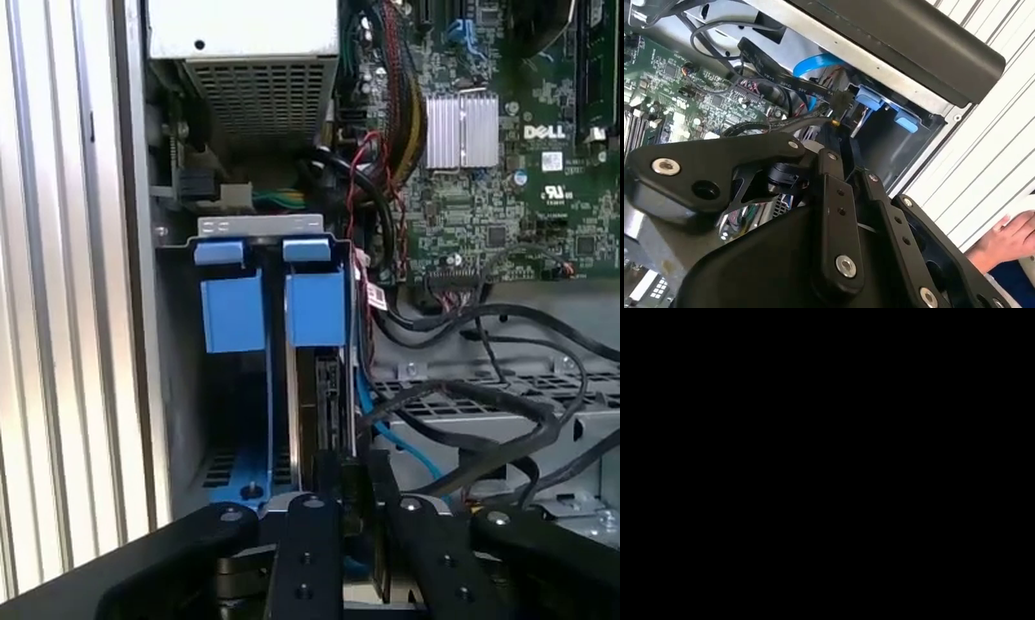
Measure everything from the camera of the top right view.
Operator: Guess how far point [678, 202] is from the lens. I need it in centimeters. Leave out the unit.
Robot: 6.3
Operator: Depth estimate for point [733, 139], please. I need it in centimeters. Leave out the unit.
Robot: 9.5
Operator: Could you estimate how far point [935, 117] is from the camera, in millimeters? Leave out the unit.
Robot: 170
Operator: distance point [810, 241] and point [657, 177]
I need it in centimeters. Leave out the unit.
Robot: 4.5
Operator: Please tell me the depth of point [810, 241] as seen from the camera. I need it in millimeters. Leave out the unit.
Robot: 77
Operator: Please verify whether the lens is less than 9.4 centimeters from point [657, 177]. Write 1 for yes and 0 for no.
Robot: 1
